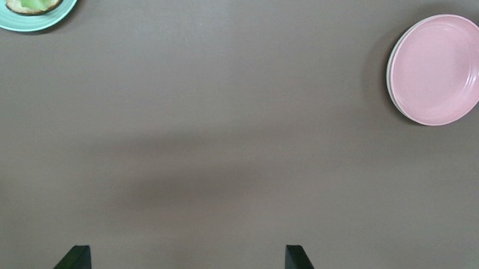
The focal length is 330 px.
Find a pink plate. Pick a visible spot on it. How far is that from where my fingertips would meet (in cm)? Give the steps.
Where the fingertips would meet: at (189, 252), depth ≈ 16.4 cm
Pink plate: at (436, 70), depth ≈ 60.5 cm
Forward = object depth − fingertip depth = 60.5 − 16.4 = 44.1 cm
Right of the fingertips ≈ 43.2 cm
Down from the fingertips ≈ -17.1 cm
Total distance = √(forward² + right² + down²) = √(44.1² + 43.2² + (-17.1)²) = 64.1 cm
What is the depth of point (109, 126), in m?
0.590
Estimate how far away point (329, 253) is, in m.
0.679
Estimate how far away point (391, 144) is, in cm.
64.0
